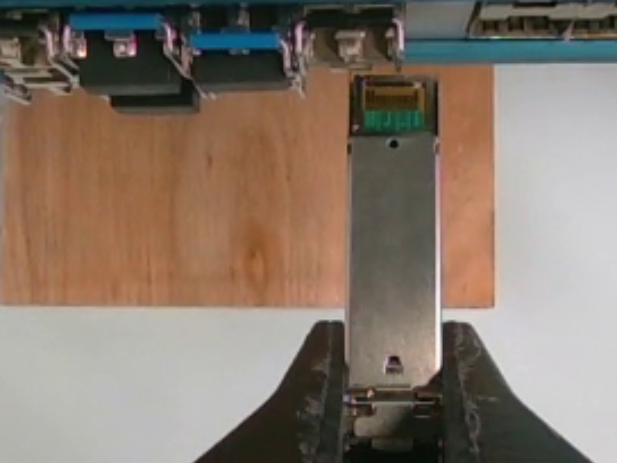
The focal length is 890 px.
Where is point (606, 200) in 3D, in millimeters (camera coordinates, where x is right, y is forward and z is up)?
(141, 407, 15)

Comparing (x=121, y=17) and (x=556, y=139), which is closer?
(x=121, y=17)

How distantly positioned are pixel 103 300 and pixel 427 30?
291mm

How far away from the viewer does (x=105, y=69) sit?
0.116 m

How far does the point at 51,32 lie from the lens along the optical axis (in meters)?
0.112

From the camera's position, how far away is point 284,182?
0.401m

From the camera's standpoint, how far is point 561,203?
1.337ft

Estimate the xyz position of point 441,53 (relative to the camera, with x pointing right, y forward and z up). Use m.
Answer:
(0.022, 0.142, 0.029)

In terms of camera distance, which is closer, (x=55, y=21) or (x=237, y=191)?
(x=55, y=21)

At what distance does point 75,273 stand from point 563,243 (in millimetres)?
220

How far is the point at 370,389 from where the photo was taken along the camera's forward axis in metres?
0.127

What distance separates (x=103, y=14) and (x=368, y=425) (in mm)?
66

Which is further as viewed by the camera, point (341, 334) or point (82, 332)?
point (82, 332)

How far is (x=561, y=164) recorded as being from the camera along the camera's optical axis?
40.9 centimetres

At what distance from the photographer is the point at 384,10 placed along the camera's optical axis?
0.365ft

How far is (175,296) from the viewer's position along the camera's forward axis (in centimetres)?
39.8

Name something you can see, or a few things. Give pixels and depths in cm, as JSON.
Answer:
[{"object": "silver plug", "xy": [395, 230], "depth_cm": 12.9}, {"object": "open port", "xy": [350, 35], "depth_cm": 11.1}]

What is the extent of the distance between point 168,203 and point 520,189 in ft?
0.527
